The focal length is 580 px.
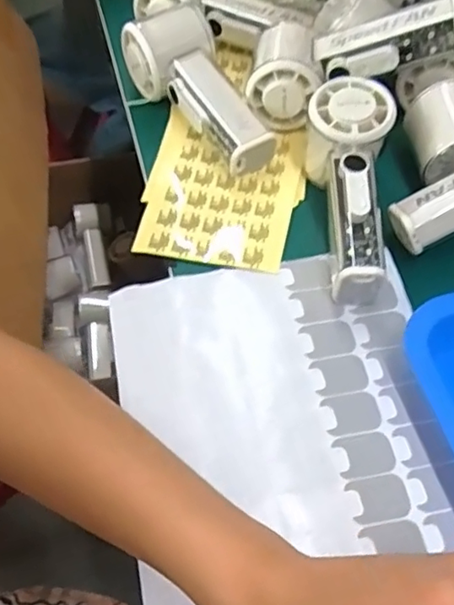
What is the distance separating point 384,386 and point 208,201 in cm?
18.9

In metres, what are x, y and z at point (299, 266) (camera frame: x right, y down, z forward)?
(0.051, -0.024, 0.412)

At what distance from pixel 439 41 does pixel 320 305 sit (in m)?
0.202

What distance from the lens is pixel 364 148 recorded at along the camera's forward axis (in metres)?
0.406

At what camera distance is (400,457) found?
332 millimetres

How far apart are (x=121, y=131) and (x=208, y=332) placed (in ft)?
2.844

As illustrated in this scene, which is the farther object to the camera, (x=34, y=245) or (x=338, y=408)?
(x=34, y=245)

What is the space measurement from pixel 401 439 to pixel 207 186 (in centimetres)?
23.4

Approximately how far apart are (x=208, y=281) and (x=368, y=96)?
0.163 metres

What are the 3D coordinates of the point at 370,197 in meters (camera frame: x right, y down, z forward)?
(0.092, -0.066, 0.388)

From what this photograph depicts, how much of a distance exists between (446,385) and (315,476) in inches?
3.86

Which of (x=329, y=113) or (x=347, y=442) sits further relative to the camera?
(x=329, y=113)

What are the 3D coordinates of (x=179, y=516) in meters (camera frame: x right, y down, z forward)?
(-0.019, 0.084, 0.221)

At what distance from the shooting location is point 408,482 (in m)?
0.324

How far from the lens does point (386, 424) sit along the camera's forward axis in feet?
1.125

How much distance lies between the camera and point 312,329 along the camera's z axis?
382 mm

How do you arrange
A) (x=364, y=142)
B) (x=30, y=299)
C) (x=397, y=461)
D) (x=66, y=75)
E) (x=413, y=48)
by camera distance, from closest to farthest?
(x=397, y=461) → (x=364, y=142) → (x=413, y=48) → (x=30, y=299) → (x=66, y=75)

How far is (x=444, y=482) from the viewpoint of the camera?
325mm

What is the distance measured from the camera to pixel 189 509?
0.747 feet

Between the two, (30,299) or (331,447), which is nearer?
(331,447)

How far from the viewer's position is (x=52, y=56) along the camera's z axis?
106.9 cm

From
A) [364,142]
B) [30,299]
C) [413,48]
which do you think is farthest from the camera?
[30,299]

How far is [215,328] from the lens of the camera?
1.247ft
